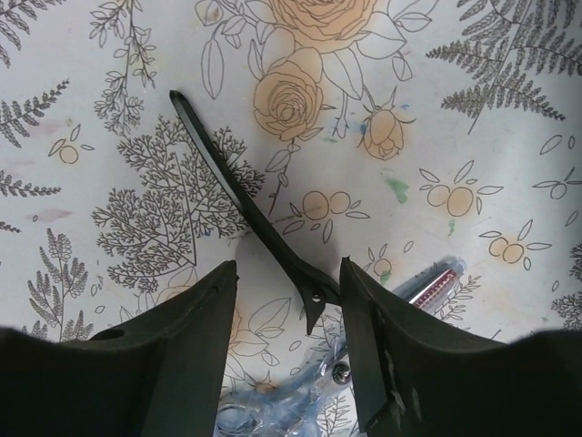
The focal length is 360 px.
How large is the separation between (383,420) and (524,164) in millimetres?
120

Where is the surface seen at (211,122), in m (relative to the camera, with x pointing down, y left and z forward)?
(-0.039, 0.031, 0.139)

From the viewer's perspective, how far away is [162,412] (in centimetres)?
6.7

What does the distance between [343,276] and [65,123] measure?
0.124 meters

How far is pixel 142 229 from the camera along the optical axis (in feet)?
0.502

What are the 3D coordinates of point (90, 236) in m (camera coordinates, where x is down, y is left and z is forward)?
(0.006, 0.087, 0.154)

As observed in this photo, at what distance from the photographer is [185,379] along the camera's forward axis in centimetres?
7.8

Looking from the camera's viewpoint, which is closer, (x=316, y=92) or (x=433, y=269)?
(x=316, y=92)

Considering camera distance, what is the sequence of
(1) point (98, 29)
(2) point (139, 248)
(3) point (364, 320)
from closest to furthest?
1. (3) point (364, 320)
2. (1) point (98, 29)
3. (2) point (139, 248)

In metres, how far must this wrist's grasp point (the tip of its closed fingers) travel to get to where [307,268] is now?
0.012

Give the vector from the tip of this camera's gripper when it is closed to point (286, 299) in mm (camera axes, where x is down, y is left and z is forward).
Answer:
(16, 1, 16)

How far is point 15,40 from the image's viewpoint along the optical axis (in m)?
0.129

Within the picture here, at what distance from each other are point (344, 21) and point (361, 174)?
5.7 cm

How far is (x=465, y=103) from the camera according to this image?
137 mm

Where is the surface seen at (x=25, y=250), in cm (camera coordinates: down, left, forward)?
(1.2, 11.7, 15.6)

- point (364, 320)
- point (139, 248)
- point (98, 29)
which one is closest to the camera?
point (364, 320)

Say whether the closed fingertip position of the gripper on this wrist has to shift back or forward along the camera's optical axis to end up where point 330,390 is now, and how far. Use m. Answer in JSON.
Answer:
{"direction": "forward", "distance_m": 0.032}

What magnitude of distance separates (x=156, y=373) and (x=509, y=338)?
17.4 cm

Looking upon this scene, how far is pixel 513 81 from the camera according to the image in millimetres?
134

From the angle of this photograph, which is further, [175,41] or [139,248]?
[139,248]

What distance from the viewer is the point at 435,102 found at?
0.137 metres

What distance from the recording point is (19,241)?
155mm

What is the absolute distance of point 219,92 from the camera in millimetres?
135

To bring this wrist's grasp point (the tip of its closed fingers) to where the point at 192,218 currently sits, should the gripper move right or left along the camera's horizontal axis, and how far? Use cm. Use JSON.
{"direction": "left", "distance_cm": 4.1}

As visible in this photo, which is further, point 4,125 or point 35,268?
point 35,268

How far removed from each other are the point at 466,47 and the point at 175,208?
12.9 cm

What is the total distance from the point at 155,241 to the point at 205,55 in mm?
79
